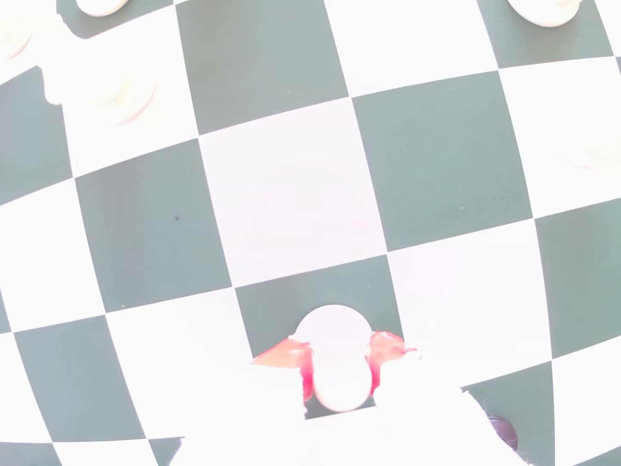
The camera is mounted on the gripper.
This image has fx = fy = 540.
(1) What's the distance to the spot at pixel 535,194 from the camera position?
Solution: 11.9 cm.
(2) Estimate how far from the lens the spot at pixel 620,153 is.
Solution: 11.5 cm.
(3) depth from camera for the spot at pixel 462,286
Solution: 12.3 cm.
